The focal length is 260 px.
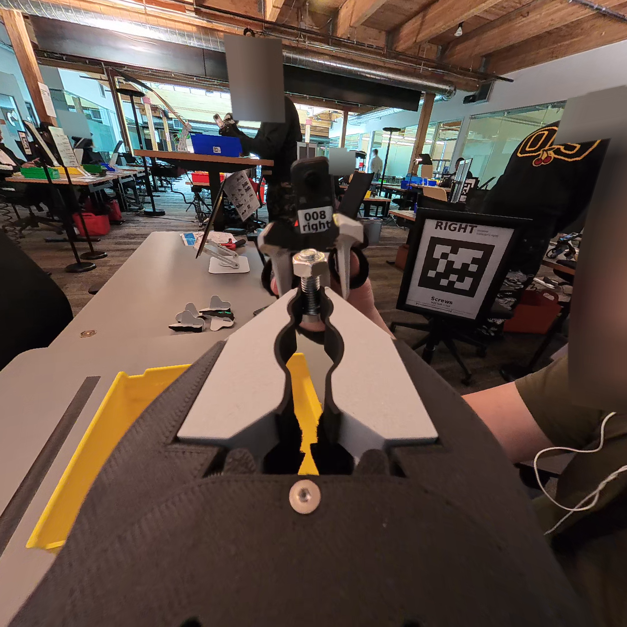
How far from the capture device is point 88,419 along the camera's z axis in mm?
430

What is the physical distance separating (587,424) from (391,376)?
0.366 m

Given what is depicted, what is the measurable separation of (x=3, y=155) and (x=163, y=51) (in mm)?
3053

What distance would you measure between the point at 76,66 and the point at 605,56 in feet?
28.365

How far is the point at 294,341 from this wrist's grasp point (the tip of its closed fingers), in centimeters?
5.2

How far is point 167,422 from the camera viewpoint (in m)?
0.068

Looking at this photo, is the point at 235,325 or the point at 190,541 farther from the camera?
the point at 235,325

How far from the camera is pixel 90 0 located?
3.604 m

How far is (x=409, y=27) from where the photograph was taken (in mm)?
4600

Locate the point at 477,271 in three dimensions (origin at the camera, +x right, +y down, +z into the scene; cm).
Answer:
(43.4, -11.1, 69.7)

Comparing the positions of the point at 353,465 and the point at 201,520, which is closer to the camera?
the point at 201,520

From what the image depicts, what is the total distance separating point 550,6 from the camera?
12.330 feet

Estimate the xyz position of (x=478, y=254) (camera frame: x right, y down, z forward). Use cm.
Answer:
(42.3, -15.2, 67.6)

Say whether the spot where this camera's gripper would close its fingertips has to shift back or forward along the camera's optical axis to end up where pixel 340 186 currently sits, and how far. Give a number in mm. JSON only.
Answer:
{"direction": "forward", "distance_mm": 4184}

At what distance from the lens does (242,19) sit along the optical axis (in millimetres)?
4135

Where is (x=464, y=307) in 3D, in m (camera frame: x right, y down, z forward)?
(0.435, -0.018, 0.759)

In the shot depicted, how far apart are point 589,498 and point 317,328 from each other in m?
0.363

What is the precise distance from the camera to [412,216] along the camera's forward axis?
9.433ft

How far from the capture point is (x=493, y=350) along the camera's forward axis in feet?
6.459

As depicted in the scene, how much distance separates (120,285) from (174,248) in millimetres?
489

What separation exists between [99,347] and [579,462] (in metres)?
0.848

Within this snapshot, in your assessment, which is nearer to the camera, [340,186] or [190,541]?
[190,541]

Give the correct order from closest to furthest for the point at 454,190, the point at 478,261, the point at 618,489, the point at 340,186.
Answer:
the point at 618,489 < the point at 478,261 < the point at 454,190 < the point at 340,186

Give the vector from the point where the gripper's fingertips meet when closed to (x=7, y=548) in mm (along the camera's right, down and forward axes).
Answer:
(-331, 269, 132)

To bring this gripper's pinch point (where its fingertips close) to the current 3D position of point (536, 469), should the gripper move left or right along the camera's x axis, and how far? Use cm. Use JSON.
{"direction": "right", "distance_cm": 33.3}

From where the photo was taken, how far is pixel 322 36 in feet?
14.396

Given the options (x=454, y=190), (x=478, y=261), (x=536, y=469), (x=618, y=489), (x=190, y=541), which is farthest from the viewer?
(x=454, y=190)
